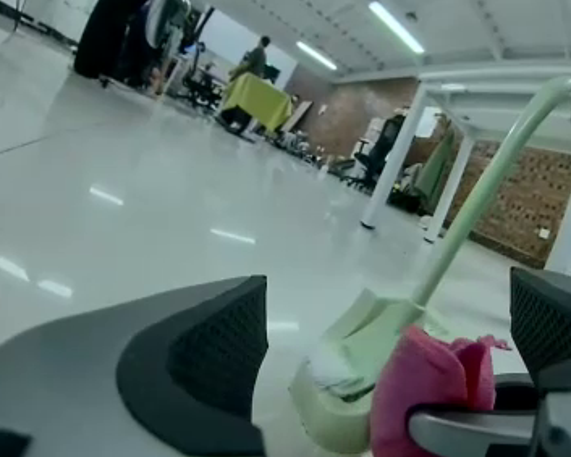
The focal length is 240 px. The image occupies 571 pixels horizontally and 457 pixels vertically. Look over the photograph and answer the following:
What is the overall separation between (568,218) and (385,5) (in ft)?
13.41

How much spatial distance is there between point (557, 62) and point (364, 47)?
3862 millimetres

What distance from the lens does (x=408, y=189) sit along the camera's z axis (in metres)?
2.62

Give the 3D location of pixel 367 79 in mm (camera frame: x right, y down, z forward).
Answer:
(1667, -3313, 4597)

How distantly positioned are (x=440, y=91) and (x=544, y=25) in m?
2.78

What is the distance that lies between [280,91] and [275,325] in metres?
2.91

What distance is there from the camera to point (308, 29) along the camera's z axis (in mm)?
4547

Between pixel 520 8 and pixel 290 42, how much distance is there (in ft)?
17.29

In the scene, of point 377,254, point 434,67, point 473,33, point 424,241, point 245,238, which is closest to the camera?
point 245,238

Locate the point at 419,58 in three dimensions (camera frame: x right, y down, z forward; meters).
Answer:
(2.284, -3.095, 3.273)

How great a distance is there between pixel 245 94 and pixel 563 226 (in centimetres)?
298.6

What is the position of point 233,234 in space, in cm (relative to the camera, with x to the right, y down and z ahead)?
(-10.3, 1.4, 53.1)

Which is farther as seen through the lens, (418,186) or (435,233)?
(418,186)

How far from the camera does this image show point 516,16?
124.0 cm

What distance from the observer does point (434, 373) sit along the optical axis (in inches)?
4.32

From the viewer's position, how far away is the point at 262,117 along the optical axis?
277.2 cm

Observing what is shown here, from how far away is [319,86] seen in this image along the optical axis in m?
6.17

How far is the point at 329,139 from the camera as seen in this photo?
210.85 inches

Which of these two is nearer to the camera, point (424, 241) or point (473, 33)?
point (424, 241)

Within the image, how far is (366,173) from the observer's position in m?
2.95

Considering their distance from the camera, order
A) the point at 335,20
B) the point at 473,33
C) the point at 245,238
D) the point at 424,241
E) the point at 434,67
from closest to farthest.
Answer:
the point at 245,238
the point at 424,241
the point at 473,33
the point at 434,67
the point at 335,20

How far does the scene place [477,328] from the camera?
1.374 ft
